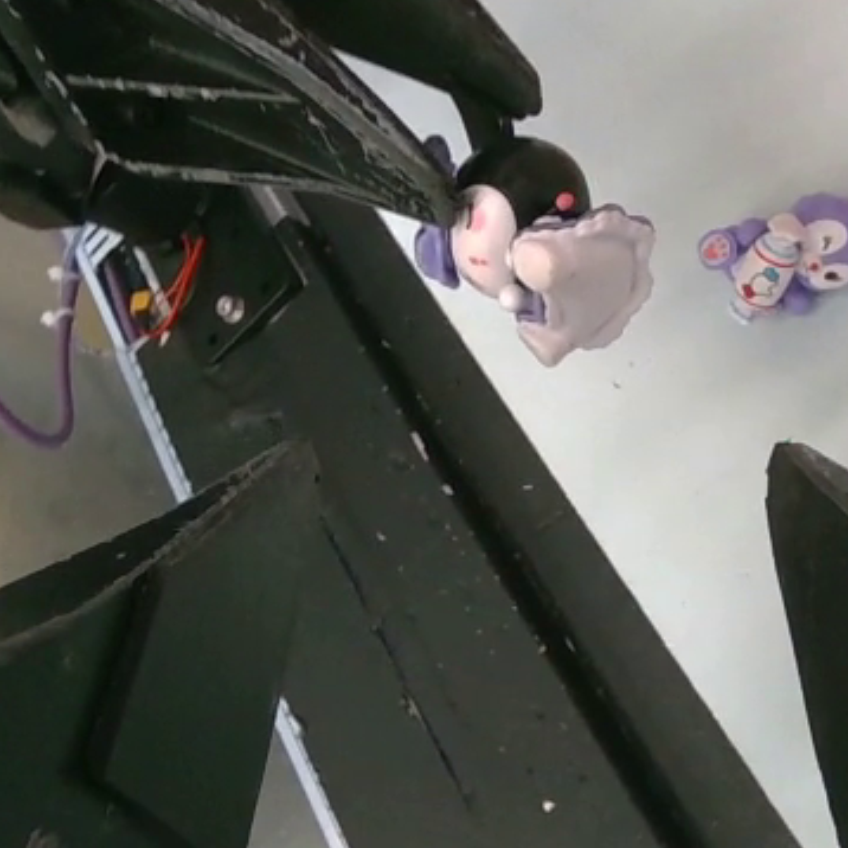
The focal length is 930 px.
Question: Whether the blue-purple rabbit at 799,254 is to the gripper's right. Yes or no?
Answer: Yes.

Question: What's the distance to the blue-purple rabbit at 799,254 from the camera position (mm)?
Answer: About 326 mm.

